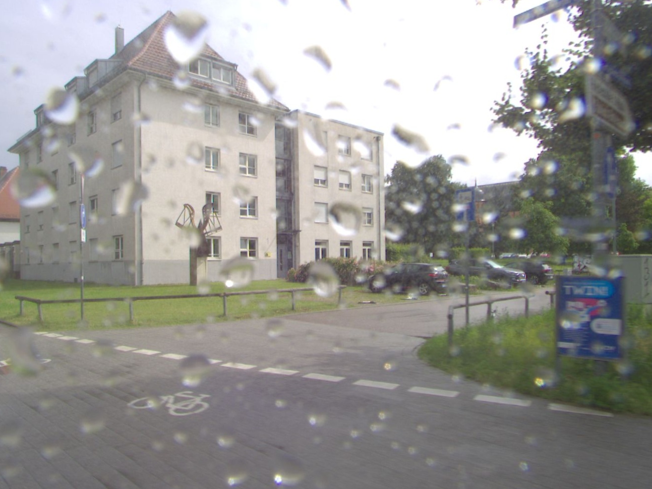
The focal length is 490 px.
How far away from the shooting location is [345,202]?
3982 centimetres

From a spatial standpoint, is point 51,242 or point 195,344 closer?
point 195,344

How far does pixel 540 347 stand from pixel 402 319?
6.26 metres

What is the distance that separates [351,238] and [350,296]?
741 inches

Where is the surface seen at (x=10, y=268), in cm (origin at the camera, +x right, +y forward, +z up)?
(-3144, 4559, -222)

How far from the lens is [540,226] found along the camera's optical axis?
3711cm

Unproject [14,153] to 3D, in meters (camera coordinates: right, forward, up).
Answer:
(-28.84, 42.52, 8.12)

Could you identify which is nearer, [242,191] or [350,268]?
[350,268]

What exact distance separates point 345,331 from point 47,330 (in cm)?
699

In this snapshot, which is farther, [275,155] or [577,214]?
[577,214]

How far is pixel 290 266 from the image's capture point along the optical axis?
120 ft

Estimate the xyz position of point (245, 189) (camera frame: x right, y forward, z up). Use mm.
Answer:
(-5438, 32262, 3527)

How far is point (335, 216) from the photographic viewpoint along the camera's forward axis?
128 ft

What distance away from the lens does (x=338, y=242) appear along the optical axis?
39108 millimetres

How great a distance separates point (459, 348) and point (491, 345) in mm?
473

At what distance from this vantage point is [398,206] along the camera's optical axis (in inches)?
2981

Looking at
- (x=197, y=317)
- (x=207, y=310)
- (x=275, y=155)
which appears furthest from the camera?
(x=275, y=155)

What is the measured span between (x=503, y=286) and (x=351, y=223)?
16313mm

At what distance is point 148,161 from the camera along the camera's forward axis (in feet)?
89.0

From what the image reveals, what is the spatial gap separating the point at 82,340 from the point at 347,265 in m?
20.3

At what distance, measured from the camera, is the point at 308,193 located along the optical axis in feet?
120

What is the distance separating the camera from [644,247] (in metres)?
64.1

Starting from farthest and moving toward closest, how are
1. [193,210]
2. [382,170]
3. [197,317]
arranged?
[382,170]
[193,210]
[197,317]
